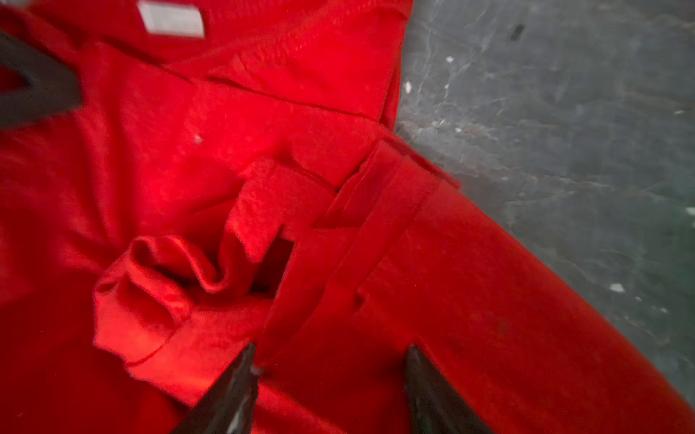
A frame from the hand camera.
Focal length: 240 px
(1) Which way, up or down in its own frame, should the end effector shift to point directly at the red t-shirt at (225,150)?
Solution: up
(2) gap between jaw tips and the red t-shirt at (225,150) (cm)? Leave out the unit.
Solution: 10.0
